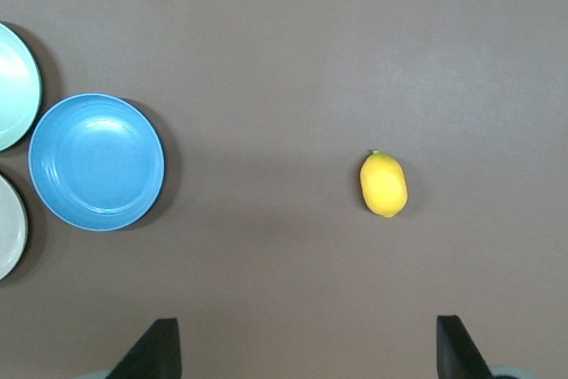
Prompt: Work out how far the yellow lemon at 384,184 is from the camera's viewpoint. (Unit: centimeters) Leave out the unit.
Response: 56.0

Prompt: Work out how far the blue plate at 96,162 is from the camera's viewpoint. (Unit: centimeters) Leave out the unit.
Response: 63.3

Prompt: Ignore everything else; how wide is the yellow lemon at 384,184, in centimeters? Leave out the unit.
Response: 6.0

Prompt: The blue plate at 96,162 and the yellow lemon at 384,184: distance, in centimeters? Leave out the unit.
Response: 41.8

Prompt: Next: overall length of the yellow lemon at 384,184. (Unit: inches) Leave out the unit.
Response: 3.5

